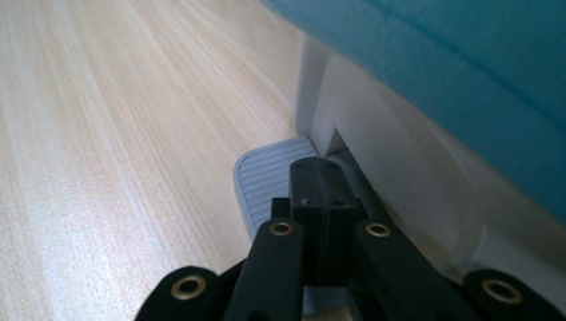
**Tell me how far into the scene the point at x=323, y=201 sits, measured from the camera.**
7.6 cm from the camera.

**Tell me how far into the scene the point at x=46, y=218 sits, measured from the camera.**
11.1 cm from the camera.

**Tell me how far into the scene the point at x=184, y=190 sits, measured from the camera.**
12.3 cm from the camera.

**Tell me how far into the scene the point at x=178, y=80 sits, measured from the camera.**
15.9 cm from the camera.

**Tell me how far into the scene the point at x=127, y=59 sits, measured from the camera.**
16.4 cm from the camera.

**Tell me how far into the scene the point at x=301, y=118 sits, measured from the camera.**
12.1 cm from the camera.

